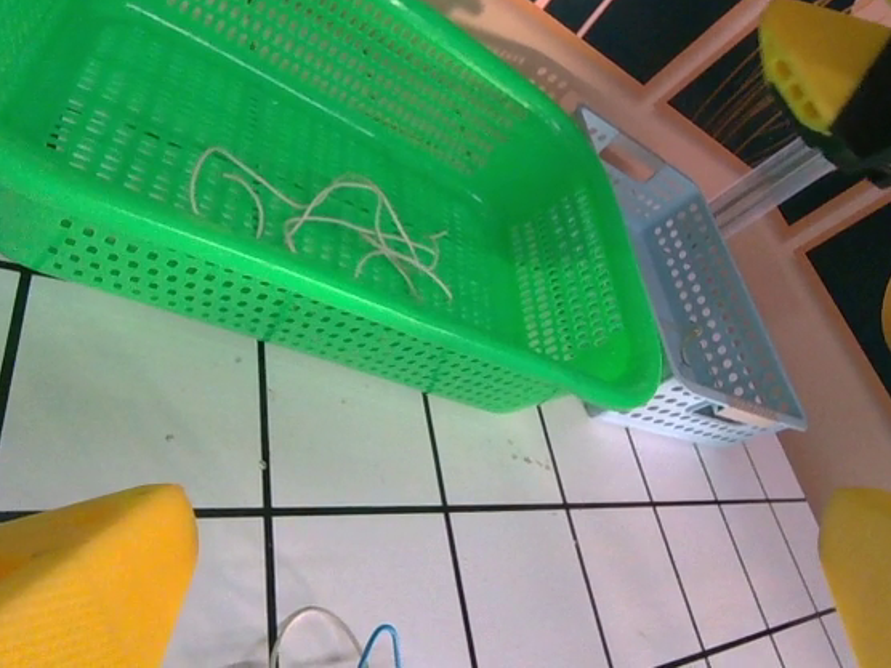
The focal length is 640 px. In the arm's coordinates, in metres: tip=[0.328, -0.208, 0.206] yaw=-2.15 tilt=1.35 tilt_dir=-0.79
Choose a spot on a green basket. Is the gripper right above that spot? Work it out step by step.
Green basket: at (164, 31)
Where the gripper would land: below the picture
Offset right in the picture ≈ -0.110 m
Offset up in the picture ≈ 0.331 m
Picture right, in the arm's axes = (cos(yaw), sin(yaw)) = (cos(-2.15), sin(-2.15)) = (-0.547, -0.837)
Picture up, in the arm's axes = (-sin(yaw), cos(yaw)) = (0.837, -0.547)
Move = offset right · picture right + offset up · picture up = -0.110 · (-0.547, -0.837) + 0.331 · (0.837, -0.547) = (0.337, -0.089) m
Target = tip + move = (0.328, -0.208) + (0.337, -0.089) = (0.665, -0.297) m
Length of the move = √(0.337² + (-0.089)²) = 0.349 m
Lined up (within 0.02 m)? 0.349 ≥ 0.02, so no
